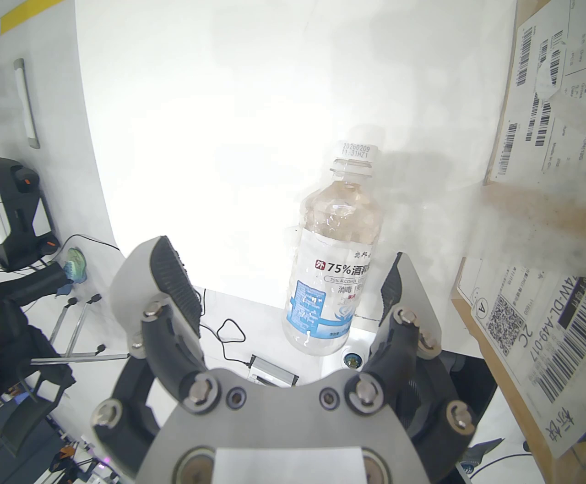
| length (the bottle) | 172 millimeters |
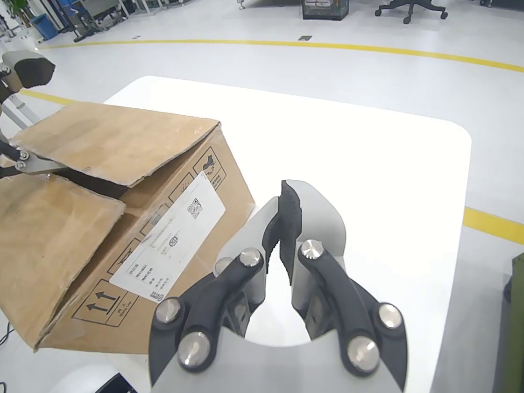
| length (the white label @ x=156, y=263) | 125 millimeters |
